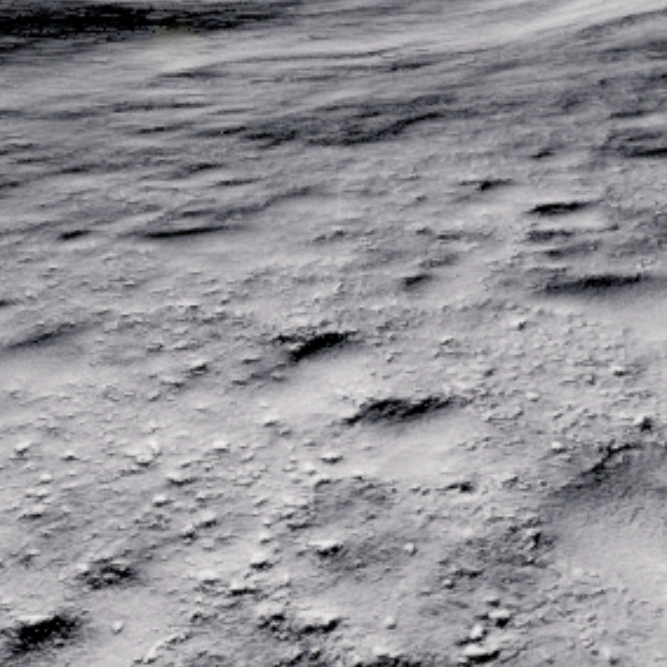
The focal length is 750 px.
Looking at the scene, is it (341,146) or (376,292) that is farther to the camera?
(341,146)

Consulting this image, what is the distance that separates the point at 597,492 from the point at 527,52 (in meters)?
14.6

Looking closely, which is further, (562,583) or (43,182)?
(43,182)

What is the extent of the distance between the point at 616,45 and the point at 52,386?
1453 cm

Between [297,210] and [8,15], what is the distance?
2224cm

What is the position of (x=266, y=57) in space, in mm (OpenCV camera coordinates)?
(-1805, -7427, 19108)

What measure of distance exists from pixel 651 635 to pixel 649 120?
9.03 meters

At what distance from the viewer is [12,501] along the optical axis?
13.5ft

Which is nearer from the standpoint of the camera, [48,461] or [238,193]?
[48,461]

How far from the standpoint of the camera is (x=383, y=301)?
617 centimetres

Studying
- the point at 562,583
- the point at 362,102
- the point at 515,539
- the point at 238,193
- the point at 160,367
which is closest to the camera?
the point at 562,583

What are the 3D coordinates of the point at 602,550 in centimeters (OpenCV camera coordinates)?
(113, 88, 365)

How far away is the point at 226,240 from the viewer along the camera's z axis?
7.72m

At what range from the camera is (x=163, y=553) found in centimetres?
373

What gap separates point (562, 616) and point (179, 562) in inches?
64.4

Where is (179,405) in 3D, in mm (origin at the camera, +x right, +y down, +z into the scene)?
(-1017, 431, 4940)

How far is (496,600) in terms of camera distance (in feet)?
11.2

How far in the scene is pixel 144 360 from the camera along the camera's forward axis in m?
5.52

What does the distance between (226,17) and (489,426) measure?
24.9 metres

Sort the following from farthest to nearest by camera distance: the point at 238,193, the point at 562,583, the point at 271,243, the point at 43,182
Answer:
the point at 43,182, the point at 238,193, the point at 271,243, the point at 562,583

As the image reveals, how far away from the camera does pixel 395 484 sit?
13.5 feet

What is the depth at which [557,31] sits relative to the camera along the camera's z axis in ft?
60.1

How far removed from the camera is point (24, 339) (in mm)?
5939
